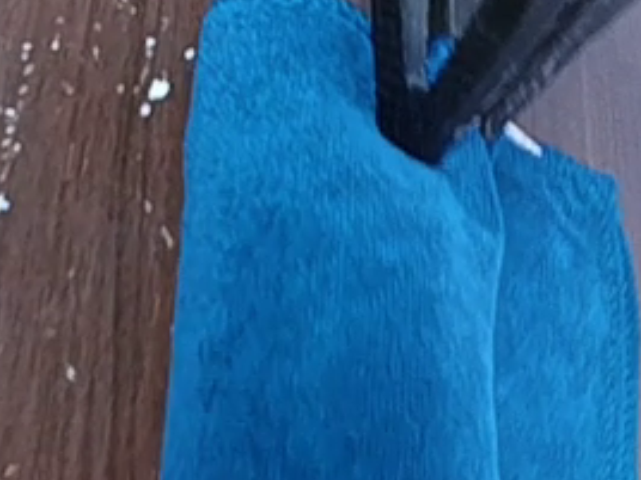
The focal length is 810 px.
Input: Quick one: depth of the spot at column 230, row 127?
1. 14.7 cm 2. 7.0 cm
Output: 1
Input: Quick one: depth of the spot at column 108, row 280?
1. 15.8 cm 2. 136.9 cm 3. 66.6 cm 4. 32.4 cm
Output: 1
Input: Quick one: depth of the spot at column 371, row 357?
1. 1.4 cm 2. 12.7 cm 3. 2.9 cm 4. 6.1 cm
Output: 2
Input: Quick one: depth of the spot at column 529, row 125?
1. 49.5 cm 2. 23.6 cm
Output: 2
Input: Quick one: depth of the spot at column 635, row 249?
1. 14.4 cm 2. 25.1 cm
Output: 2
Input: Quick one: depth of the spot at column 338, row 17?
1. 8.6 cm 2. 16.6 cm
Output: 2
